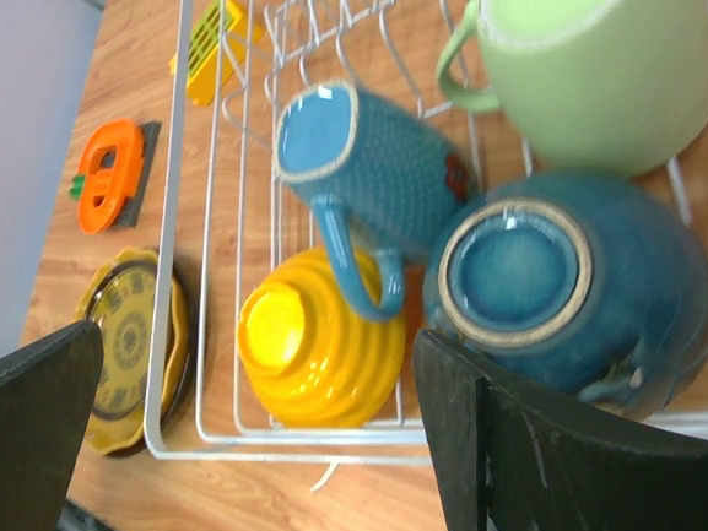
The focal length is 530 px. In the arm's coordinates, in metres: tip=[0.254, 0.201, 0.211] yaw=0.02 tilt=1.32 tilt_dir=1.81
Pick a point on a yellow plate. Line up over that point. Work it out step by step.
Yellow plate: at (117, 304)
Going straight down, the gripper lands at: (507, 398)
Gap right in the picture: about -0.355 m
Gap up in the picture: about 0.121 m
Picture right, in the arm's axes = (cos(yaw), sin(yaw)) = (cos(0.02), sin(0.02)) = (1.000, 0.020)
Picture up, in the arm's axes = (-sin(yaw), cos(yaw)) = (-0.020, 1.000)
Move = gap right * picture right + gap up * picture up = -0.355 * (1.000, 0.020) + 0.121 * (-0.020, 1.000) = (-0.357, 0.114) m
Goal = tip + move = (0.254, 0.201) + (-0.357, 0.114) = (-0.103, 0.315) m
Length of the move = sqrt((-0.357)^2 + 0.114^2) = 0.375 m
Lined up to begin with (within 0.02 m)? 0.375 >= 0.02, so no
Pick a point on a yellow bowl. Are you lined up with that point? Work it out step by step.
Yellow bowl: at (322, 357)
Going straight down, the gripper lands at: (507, 398)
Gap right in the picture: about -0.076 m
Gap up in the picture: about 0.024 m
Picture right, in the arm's axes = (cos(yaw), sin(yaw)) = (cos(0.02), sin(0.02)) = (1.000, 0.020)
Picture up, in the arm's axes = (-sin(yaw), cos(yaw)) = (-0.020, 1.000)
Move = gap right * picture right + gap up * picture up = -0.076 * (1.000, 0.020) + 0.024 * (-0.020, 1.000) = (-0.076, 0.022) m
Goal = tip + move = (0.254, 0.201) + (-0.076, 0.022) = (0.178, 0.223) m
Length of the move = sqrt((-0.076)^2 + 0.022^2) = 0.079 m
Lined up (within 0.02 m)? 0.079 >= 0.02, so no
